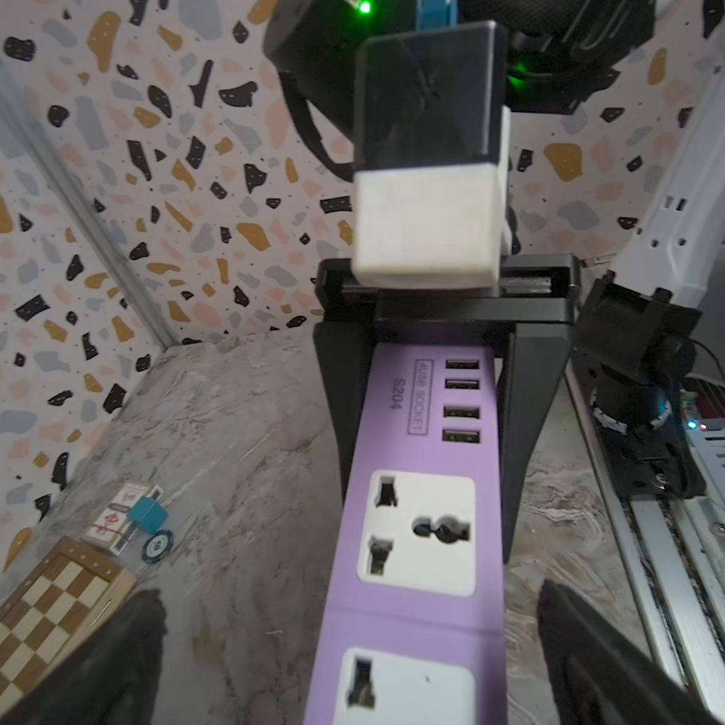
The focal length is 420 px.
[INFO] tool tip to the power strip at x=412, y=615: 20 millimeters
